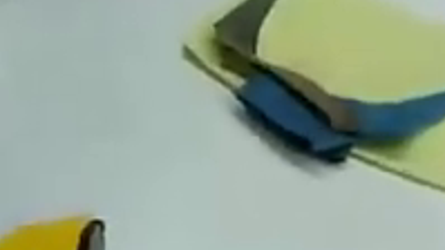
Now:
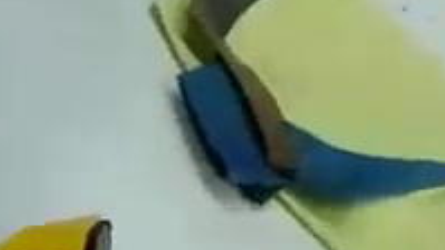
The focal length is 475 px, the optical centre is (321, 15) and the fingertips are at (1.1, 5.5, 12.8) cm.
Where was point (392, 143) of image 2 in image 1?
[420, 86]
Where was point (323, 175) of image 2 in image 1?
[379, 125]
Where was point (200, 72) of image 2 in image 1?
[250, 84]
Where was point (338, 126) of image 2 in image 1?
[372, 87]
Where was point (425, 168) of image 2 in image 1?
out of view
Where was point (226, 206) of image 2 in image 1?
[312, 172]
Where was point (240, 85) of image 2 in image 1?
[286, 83]
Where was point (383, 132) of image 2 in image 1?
[409, 80]
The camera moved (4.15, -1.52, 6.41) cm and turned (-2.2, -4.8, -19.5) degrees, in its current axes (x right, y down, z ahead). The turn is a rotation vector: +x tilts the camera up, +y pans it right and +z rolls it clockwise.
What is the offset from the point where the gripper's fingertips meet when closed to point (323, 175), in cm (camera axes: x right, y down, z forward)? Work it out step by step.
Match in image 1: (379, 125)
Lens distortion: small
Corrected for the turn = (379, 125) rotated by (2.2, 4.8, 19.5) degrees = (381, 127)
Shift in x = 381 − 323 = 58 px
Pixels from centre = 381 − 321 = 60 px
Depth = (focal length × move right − pixels from centre × move ahead) / shift = (475 × 4.15 − 60 × 6.41) / 58 = (1971.25 − 384.6) / 58 = 1586.65 / 58 = 27.4 cm
Right of the camera ≈ 0.1 cm
Down from the camera ≈ 9.7 cm
From the fingertips = (right, down, depth) − fingertips = (0.1, 9.7, 27.4) − (1.1, 5.5, 12.8) = (-1.0, 4.2, 14.6) cm
Between the fingers? no
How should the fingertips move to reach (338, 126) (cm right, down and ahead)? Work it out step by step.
Match in image 1: (372, 87)
Lens distortion: small
Corrected for the turn = (372, 87) rotated by (2.2, 4.8, 19.5) degrees = (387, 89)
Shift in x = 387 − 338 = 49 px
Pixels from centre = 387 − 321 = 66 px
Depth = (focal length × move right − pixels from centre × move ahead) / shift = (475 × 4.15 − 66 × 6.41) / 49 = (1971.25 − 423.06) / 49 = 1548.19 / 49 = 31.6 cm
Right of the camera = (x − centre x) × depth / focal length = (338 − 321) × 31.6 / 475 = 1.1 cm
Down from the camera = (y − centre y) × depth / focal length = (126 − 15) × 31.6 / 475 = 7.4 cm
From the fingertips = (right, down, depth) − fingertips = (1.1, 7.4, 31.6) − (1.1, 5.5, 12.8) = (0.0, 1.9, 18.8) cm
Between the fingers? no
